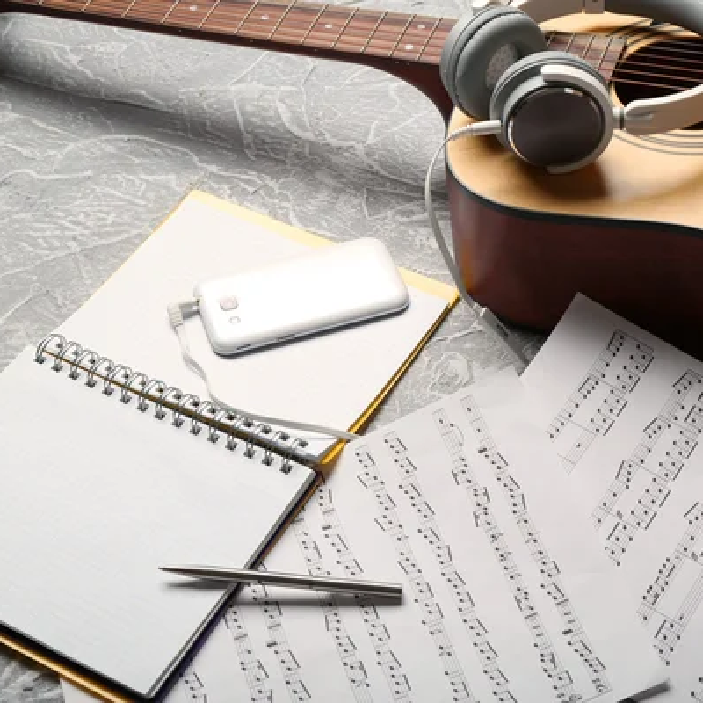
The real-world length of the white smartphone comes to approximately thirteen centimetres.
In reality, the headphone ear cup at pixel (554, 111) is seven centimetres wide.
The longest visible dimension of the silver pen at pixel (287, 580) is fourteen centimetres.
